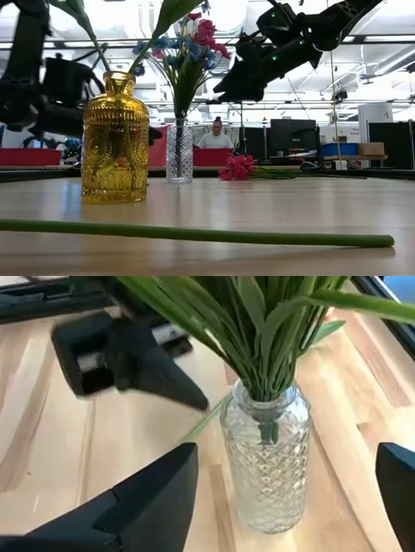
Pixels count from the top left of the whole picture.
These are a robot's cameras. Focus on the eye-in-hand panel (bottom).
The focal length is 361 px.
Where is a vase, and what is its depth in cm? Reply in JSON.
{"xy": [266, 464], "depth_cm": 21.3}
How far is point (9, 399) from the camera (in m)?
0.395
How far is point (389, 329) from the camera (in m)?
0.449
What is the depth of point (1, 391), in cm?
40.4
